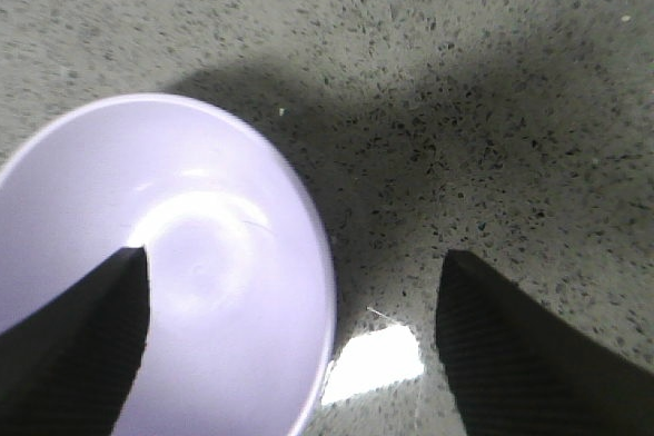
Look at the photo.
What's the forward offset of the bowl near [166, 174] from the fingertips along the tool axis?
~0.089m
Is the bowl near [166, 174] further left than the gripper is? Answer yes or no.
yes
